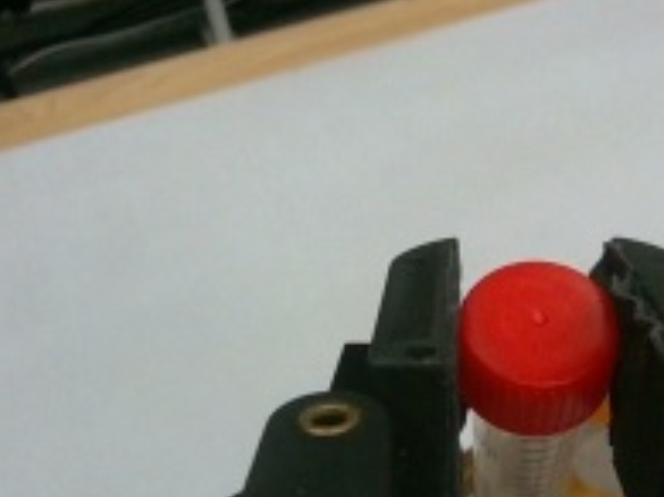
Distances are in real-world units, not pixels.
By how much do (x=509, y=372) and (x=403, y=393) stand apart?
0.59 inches

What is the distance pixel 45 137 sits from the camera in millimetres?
477

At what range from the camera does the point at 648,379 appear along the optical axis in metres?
0.075

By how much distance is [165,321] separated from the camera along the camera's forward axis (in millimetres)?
321

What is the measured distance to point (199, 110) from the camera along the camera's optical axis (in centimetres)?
44.6

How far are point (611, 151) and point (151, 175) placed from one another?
237mm

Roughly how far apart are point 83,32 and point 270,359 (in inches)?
75.03

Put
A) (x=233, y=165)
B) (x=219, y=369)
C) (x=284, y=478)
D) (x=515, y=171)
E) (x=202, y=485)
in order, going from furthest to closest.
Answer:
(x=233, y=165) → (x=515, y=171) → (x=219, y=369) → (x=202, y=485) → (x=284, y=478)

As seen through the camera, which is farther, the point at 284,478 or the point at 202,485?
the point at 202,485

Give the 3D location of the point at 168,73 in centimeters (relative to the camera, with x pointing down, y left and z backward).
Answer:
(-11.6, 10.5, -52.5)

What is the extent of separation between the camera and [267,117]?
430 mm

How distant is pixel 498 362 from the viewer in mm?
83

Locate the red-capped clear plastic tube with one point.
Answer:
(532, 382)

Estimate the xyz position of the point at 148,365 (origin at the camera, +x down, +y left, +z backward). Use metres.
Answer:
(0.046, 0.070, -0.305)

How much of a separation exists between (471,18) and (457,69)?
0.354ft

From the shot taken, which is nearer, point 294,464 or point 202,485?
point 294,464

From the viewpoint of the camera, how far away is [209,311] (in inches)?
12.67

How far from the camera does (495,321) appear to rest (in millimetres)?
85
